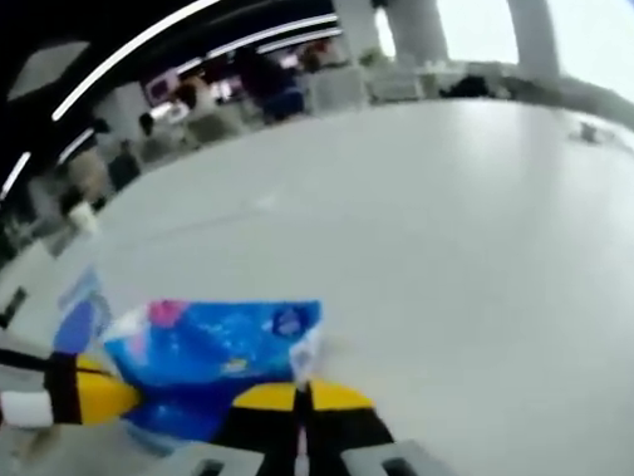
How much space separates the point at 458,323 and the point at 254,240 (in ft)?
0.70

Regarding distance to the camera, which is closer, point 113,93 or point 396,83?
point 396,83

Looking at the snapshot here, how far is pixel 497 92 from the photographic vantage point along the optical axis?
1.65 meters

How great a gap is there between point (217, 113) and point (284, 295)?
6.886 feet

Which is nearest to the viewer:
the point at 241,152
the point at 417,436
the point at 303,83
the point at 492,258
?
the point at 417,436

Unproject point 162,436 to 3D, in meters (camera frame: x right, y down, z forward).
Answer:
(-0.090, 0.116, 0.104)

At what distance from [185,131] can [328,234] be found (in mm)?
2221

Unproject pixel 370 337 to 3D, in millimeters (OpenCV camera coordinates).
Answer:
(35, 62, 158)

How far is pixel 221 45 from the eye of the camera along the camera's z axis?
3.96 m

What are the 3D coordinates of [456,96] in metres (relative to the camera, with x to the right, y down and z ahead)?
(1.189, -1.224, 1.807)

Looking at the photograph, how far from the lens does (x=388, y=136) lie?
48.0 centimetres

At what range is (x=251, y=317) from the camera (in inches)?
5.96

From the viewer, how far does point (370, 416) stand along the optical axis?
7.3 centimetres

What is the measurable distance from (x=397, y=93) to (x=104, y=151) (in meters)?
3.58

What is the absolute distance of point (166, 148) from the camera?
2.34 m

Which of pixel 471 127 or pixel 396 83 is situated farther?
pixel 396 83

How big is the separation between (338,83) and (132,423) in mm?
1979

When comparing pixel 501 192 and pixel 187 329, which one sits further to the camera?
pixel 501 192

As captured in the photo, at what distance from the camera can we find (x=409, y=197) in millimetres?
280

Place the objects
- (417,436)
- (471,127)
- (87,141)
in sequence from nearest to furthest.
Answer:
(417,436), (471,127), (87,141)

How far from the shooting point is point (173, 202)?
1.564 ft

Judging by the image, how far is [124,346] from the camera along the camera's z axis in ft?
0.41

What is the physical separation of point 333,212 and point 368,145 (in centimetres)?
22.8
